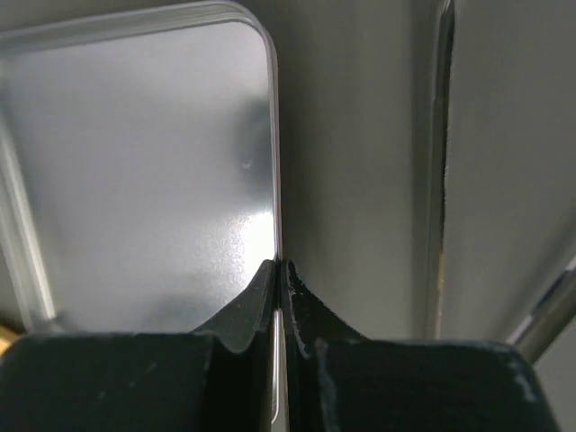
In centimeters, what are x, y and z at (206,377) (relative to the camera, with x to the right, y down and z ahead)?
(-0.7, 1.4, 3.1)

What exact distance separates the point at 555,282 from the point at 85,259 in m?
0.262

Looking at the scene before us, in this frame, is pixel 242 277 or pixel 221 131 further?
pixel 242 277

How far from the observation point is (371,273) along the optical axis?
0.188 metres

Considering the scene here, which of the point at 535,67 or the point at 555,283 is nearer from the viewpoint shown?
the point at 535,67

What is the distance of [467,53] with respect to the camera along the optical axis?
0.495 feet

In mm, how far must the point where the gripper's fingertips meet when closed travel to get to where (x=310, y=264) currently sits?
46

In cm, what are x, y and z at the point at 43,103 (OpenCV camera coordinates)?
(-13.4, -6.3, 19.1)

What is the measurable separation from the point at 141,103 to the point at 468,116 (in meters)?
0.158

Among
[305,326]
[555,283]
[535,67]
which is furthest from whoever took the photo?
[555,283]

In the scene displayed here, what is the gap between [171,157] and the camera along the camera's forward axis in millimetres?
185

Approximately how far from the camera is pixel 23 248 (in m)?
0.224

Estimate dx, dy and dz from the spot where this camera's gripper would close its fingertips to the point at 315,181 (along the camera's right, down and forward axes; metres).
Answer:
(0.018, -0.039, 0.030)

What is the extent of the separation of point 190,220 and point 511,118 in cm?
16.5

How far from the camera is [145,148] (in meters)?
0.186

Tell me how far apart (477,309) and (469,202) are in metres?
0.058

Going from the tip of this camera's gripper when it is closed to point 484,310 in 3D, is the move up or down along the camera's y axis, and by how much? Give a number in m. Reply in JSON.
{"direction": "down", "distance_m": 0.027}

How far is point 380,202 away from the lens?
0.176 metres

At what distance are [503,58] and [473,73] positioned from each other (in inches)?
0.49

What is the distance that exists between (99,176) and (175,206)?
4.8cm

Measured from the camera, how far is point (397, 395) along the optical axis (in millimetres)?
31

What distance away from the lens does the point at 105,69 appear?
7.00 inches

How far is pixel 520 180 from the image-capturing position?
0.161 metres

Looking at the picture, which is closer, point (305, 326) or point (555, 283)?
point (305, 326)

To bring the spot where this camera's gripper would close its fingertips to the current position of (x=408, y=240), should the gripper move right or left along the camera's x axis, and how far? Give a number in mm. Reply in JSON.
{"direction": "right", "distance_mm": 65}

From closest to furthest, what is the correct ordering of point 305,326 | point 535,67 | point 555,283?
point 305,326
point 535,67
point 555,283

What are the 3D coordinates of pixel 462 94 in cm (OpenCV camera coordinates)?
(7.8, -5.6, 15.6)
